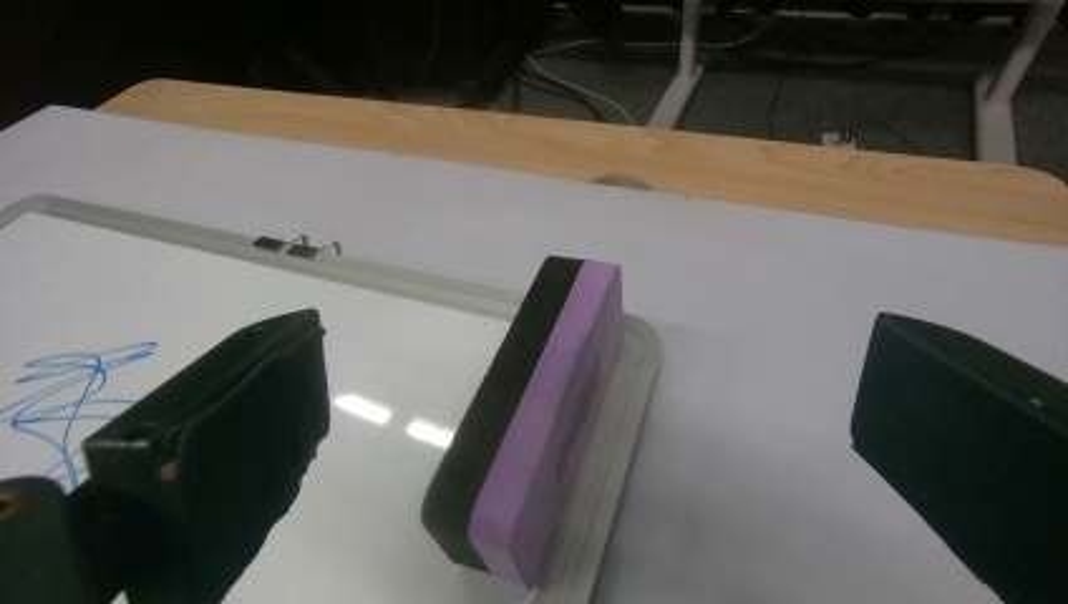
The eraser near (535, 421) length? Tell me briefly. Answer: Estimated 4.3 in.
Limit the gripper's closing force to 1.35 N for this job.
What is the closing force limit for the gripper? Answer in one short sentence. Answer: The closing force limit is 1.35 N.
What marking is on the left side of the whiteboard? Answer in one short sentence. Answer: There is a blue scribble of looping, crossing lines.
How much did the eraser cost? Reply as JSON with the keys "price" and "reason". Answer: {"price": null, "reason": "The photo can't show what the eraser cost."}
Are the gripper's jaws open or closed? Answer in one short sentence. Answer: The gripper's jaws are open, with a wide gap between them.
